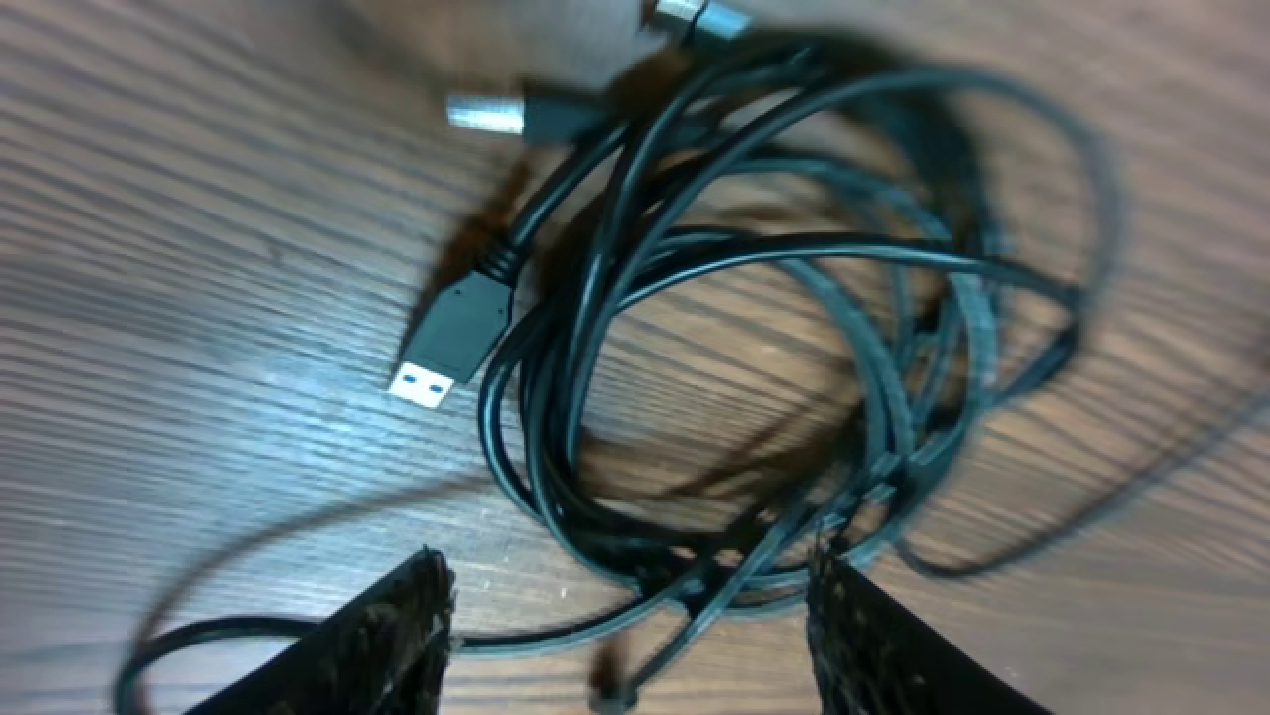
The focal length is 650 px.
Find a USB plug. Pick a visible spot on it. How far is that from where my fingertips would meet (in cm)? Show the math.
Where the fingertips would meet: at (630, 587), depth ≈ 9.5 cm
USB plug: at (451, 340), depth ≈ 13.7 cm
Ahead = object depth - fingertip depth = 13.7 - 9.5 = 4.2 cm
Right of the fingertips ≈ -3.8 cm
Down from the fingertips ≈ -3.8 cm
Straight-line distance = √(ahead² + right² + down²) = √(4.2² + (-3.8)² + (-3.8)²) = 6.8 cm
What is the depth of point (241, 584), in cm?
16.4
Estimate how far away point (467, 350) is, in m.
0.138
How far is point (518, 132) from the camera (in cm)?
12.4
